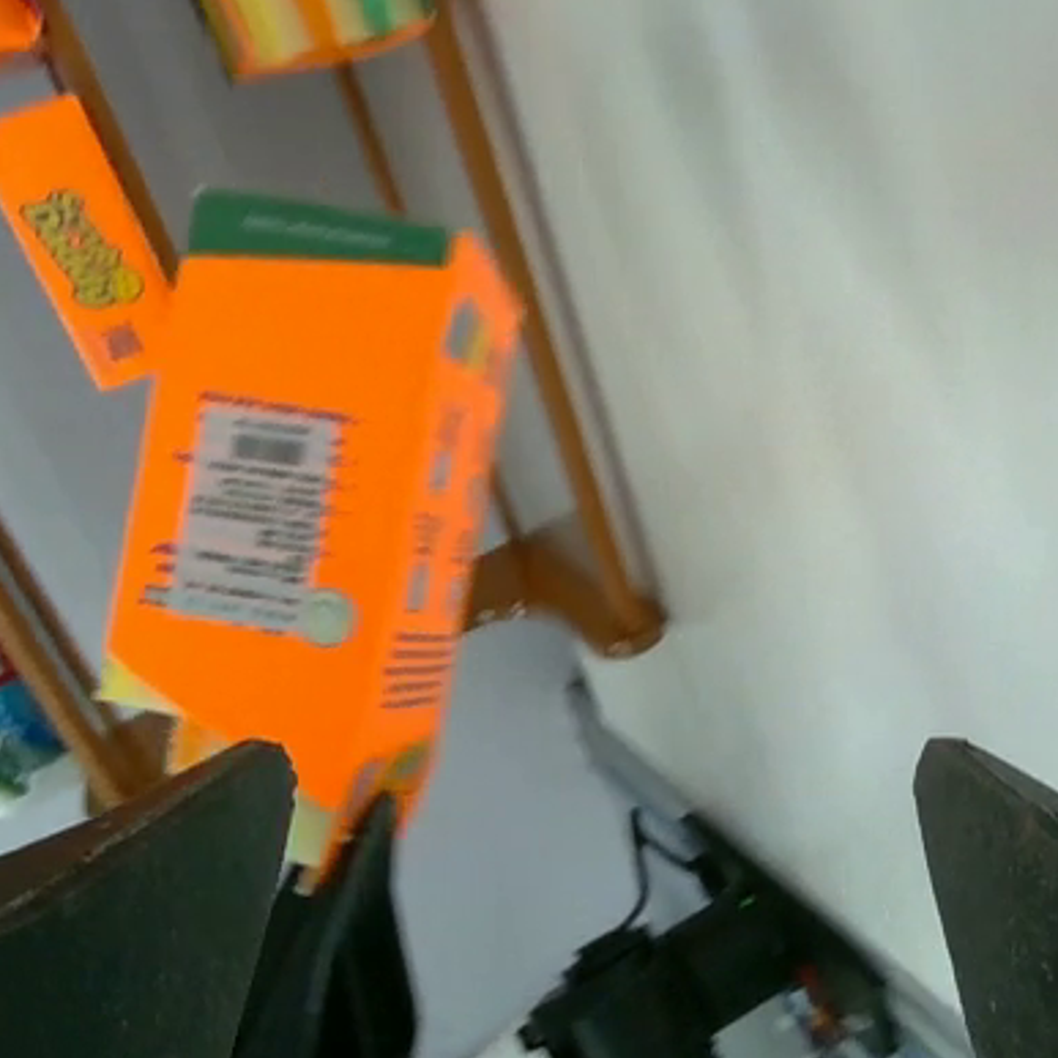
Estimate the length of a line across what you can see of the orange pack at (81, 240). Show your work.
Actual size ≈ 4.4 cm
Edge pixels: (35, 264), (135, 214)
Apparent size = sqrt((135 - 35)^2 + (264 - 214)^2) = 112 px
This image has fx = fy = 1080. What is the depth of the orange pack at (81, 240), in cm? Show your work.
Distance from the camera = focal length * actual size / apparent size = 1080 * 4.4 / 112 = 42.4 cm
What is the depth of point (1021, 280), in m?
0.244
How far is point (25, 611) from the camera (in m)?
0.525
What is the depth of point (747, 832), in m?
0.614
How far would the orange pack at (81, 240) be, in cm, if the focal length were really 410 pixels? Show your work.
Distance from the camera = focal length * actual size / apparent size = 410 * 4.4 / 112 = 16.1 cm
